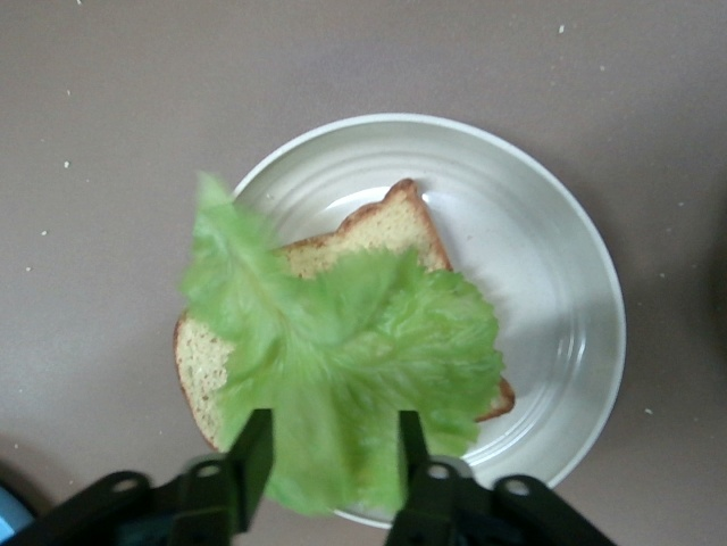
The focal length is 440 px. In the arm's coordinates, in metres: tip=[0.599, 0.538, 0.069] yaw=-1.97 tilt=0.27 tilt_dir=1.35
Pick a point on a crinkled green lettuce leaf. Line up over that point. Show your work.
Crinkled green lettuce leaf: pixel (342, 340)
Spot straight below the gripper: (359, 400)
Gap right in the image ≈ -0.007 m
Gap up in the image ≈ 0.026 m
Image right, in the arm's axes = (cos(yaw), sin(yaw)) = (cos(-1.97), sin(-1.97)) = (-0.389, -0.921)
Image up, in the arm's axes = (-sin(yaw), cos(yaw)) = (0.921, -0.389)
Move = gap right × image right + gap up × image up = -0.007 × (-0.389, -0.921) + 0.026 × (0.921, -0.389) = (0.027, -0.004) m
New position = tip + move = (0.599, 0.538) + (0.027, -0.004) = (0.626, 0.534) m
Distance to move = √(0.027² + (-0.004)²) = 0.027 m
Already lined up (within 0.02 m)? 0.027 ≥ 0.02, so no
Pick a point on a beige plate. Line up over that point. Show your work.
Beige plate: pixel (569, 262)
Spot straight below the gripper: (359, 400)
Gap right in the image ≈ 0.087 m
Gap up in the image ≈ 0.059 m
Image right, in the arm's axes = (cos(yaw), sin(yaw)) = (cos(-1.97), sin(-1.97)) = (-0.389, -0.921)
Image up, in the arm's axes = (-sin(yaw), cos(yaw)) = (0.921, -0.389)
Move = gap right × image right + gap up × image up = 0.087 × (-0.389, -0.921) + 0.059 × (0.921, -0.389) = (0.020, -0.103) m
New position = tip + move = (0.599, 0.538) + (0.020, -0.103) = (0.619, 0.435) m
Distance to move = √(0.020² + (-0.103)²) = 0.105 m
Already lined up (within 0.02 m)? 0.105 ≥ 0.02, so no
